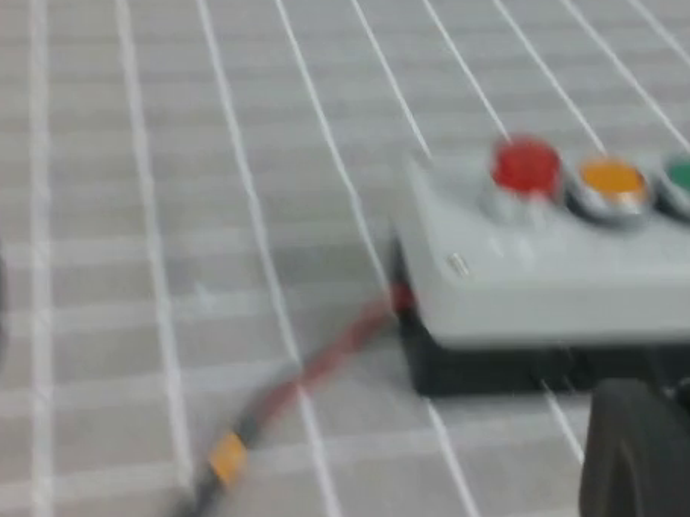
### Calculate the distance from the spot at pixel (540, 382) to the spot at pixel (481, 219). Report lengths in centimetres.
6.8 cm

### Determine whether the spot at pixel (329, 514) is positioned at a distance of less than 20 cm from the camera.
no

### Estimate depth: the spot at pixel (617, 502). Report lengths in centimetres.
10.3 cm

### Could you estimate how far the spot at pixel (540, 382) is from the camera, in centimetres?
35.4 cm

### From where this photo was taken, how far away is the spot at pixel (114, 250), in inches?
16.4 in

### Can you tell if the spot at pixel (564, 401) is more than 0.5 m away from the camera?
no

